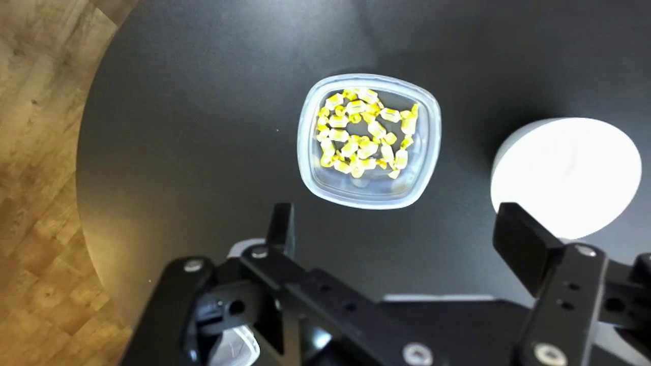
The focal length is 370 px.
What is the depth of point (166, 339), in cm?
8.1
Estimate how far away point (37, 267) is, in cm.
198.4
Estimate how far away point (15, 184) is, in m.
1.754
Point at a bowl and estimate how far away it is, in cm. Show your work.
Pixel: (372, 192)
Edge pixels: (297, 132), (439, 150)
Apparent size = sqrt((439 - 297)**2 + (150 - 132)**2) = 143 px
Actual size ~ 19.5 cm
Depth = focal length * actual size / apparent size = 370 * 19.5 / 143 = 50.5 cm
